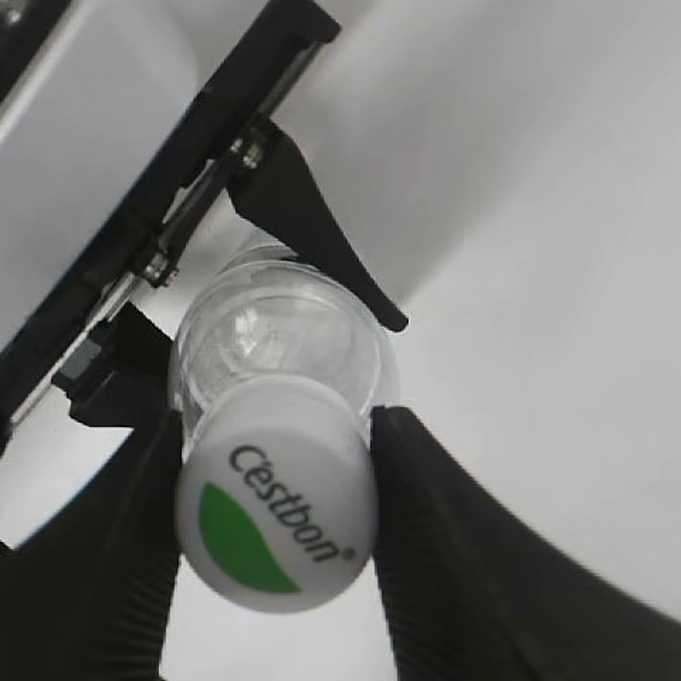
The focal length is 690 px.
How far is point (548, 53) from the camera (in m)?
0.235
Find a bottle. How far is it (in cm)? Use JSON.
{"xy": [280, 403], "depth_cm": 10.3}
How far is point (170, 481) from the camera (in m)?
0.105
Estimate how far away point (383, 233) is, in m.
0.254
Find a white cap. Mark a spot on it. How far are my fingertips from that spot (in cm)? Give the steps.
Where the fingertips would meet: pixel (278, 460), depth: about 12.1 cm
White cap: pixel (277, 490), depth: about 9.6 cm
Forward = object depth - fingertip depth = 9.6 - 12.1 = -2.5 cm
Right of the fingertips: about 0.0 cm
Down from the fingertips: about -0.1 cm
Straight-line distance = sqrt(forward^2 + right^2 + down^2) = sqrt((-2.5)^2 + 0.0^2 + (-0.1)^2) = 2.5 cm
